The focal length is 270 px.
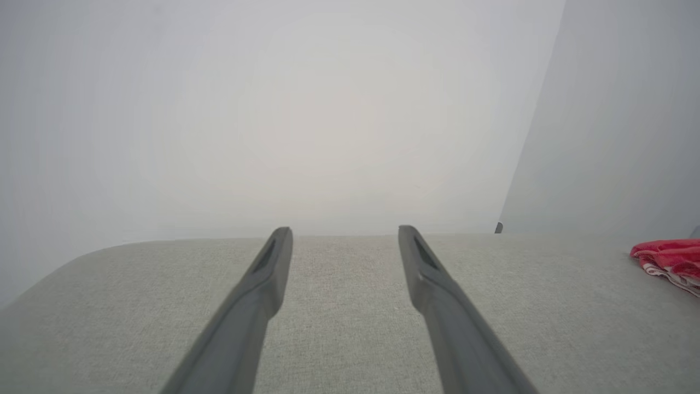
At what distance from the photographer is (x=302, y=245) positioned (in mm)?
414

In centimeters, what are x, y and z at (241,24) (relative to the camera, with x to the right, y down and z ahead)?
(-19.0, -28.9, 47.3)

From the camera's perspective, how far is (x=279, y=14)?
47.5 cm

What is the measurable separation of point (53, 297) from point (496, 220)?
2.844ft

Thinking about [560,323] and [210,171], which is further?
[210,171]

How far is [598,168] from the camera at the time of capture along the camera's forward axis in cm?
66.9

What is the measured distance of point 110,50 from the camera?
0.456 metres

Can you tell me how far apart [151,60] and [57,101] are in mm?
200

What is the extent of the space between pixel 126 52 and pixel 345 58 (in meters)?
0.393

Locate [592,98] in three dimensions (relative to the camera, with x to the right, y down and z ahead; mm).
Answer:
(596, -216, 632)

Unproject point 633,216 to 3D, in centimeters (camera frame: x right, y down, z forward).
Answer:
(82.4, 8.7, 73.7)

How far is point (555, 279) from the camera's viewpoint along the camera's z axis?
13.49 inches

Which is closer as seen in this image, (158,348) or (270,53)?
(158,348)

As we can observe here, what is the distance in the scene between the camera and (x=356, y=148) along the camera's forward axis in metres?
0.592

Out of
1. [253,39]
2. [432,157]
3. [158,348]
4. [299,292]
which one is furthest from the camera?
[432,157]

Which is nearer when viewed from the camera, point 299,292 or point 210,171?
point 299,292

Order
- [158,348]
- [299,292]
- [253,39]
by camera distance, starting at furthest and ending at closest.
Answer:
[253,39] → [299,292] → [158,348]

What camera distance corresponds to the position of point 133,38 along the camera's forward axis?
45.5 cm

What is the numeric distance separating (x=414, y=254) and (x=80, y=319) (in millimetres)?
373

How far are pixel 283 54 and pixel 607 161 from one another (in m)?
0.824

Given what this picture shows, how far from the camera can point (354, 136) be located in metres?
0.581

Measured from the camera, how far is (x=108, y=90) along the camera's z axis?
1.573ft

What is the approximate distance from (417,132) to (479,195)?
0.809ft
